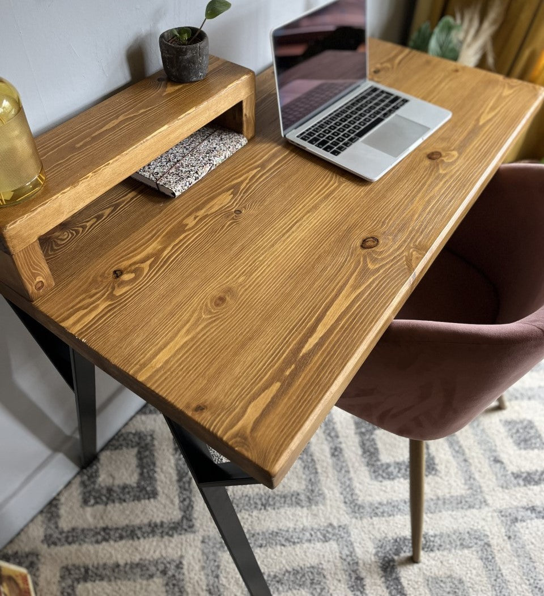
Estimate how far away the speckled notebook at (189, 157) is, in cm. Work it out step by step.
Edge pixels: (151, 187), (233, 131)
Actual size ~ 17.4 cm
Apparent size = sqrt((233 - 151)**2 + (187 - 131)**2) = 99 px
Focal length ~ 520 px
Depth = focal length * actual size / apparent size = 520 * 17.4 / 99 = 91.4 cm
